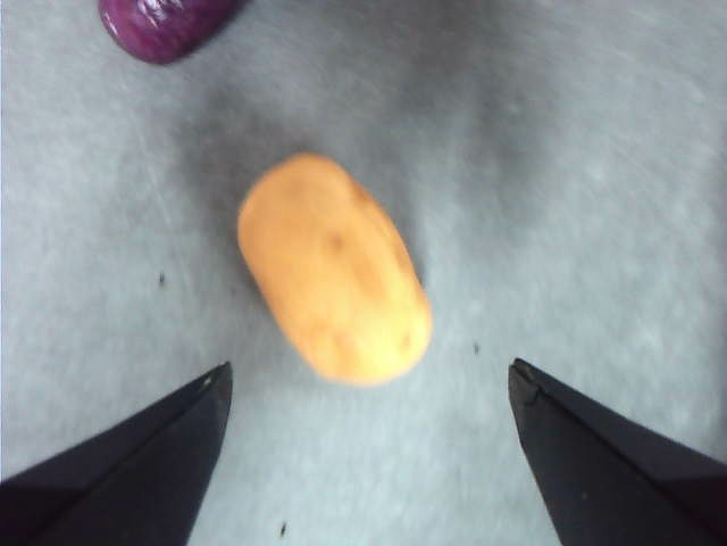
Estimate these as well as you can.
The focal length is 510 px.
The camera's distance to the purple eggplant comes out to 188 millimetres.
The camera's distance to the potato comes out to 180 millimetres.
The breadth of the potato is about 57 millimetres.
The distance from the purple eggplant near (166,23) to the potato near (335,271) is 110 millimetres.
